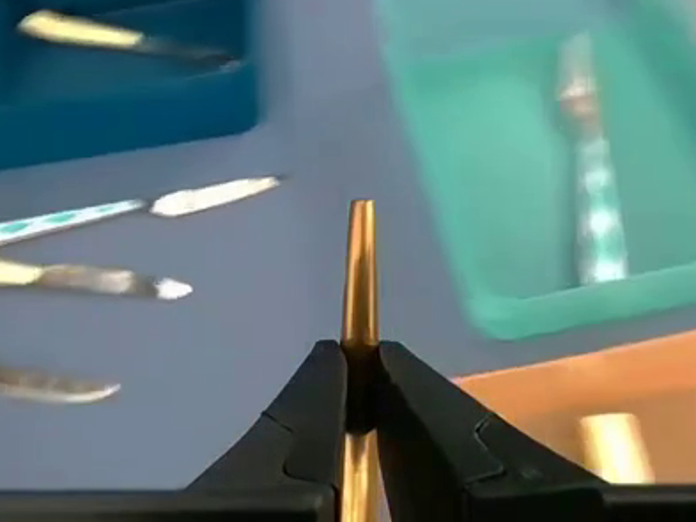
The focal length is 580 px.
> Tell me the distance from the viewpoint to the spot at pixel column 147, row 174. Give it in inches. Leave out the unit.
16.6
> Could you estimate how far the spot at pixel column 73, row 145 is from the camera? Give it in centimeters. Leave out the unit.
42.4
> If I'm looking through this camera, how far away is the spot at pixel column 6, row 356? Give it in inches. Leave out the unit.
13.9
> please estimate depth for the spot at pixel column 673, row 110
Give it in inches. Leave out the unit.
15.7
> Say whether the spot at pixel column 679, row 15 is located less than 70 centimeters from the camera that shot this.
Yes.
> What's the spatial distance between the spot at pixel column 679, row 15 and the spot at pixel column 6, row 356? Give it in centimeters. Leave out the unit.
48.7
